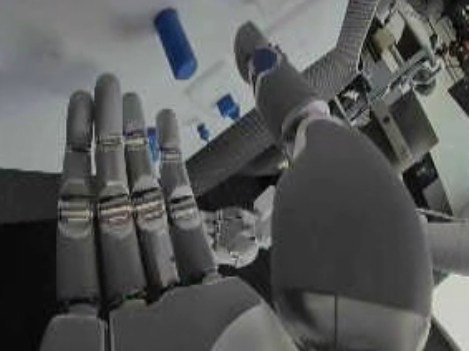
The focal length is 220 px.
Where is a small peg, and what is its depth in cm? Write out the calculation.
Position in the image: (174, 42)
Edge pixels: (162, 9), (188, 77)
Span in pixels = √((188 - 162)² + (77 - 9)²) = 73 px
Actual span ≈ 4.3 cm
Distance = focal length · actual span / span in pixels = 220 · 4.3 / 73 = 13.0 cm
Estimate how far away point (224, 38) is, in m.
0.199
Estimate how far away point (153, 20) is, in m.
0.141
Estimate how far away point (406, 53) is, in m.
1.180
